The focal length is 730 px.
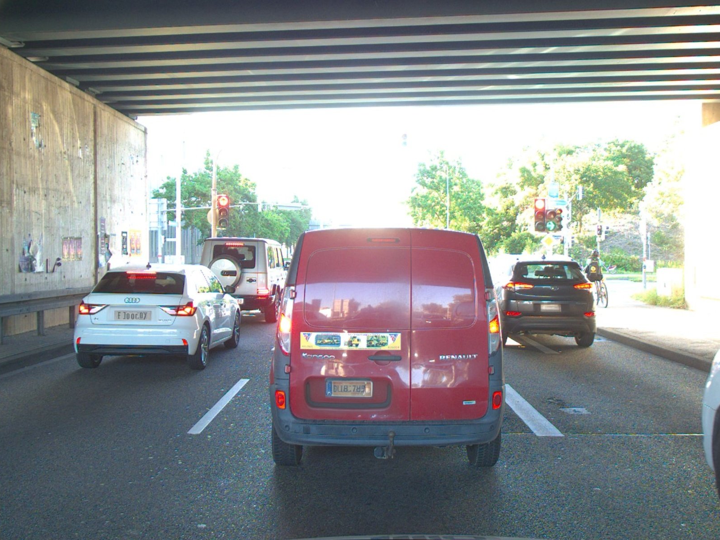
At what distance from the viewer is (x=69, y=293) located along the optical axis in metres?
13.0

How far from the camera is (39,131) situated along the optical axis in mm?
13790

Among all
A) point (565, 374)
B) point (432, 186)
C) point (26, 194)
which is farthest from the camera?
point (432, 186)

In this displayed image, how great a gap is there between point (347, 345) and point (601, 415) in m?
3.59

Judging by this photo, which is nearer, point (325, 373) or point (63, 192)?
point (325, 373)

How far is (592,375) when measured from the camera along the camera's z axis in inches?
393

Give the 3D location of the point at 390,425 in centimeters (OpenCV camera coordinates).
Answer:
(21, 102, 504)

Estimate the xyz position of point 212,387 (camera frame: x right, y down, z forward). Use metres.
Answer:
(-1.80, 1.37, 8.97)

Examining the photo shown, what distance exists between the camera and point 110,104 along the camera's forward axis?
19.1 meters

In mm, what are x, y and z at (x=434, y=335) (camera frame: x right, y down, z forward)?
(521, 440, 5066)

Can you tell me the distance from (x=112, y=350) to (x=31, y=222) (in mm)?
4935

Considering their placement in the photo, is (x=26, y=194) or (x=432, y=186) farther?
(x=432, y=186)

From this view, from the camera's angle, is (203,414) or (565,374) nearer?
(203,414)

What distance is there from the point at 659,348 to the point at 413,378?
345 inches

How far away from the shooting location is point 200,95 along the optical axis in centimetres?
1752

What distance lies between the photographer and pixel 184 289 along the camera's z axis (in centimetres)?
1003

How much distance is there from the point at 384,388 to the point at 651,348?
9.25m

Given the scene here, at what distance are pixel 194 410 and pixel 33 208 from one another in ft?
25.5

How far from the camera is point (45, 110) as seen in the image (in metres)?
14.0

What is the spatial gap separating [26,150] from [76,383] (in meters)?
5.85

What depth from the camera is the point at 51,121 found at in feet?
47.0

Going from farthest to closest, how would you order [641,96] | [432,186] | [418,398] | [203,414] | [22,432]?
1. [432,186]
2. [641,96]
3. [203,414]
4. [22,432]
5. [418,398]

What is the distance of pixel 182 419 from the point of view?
23.7 ft
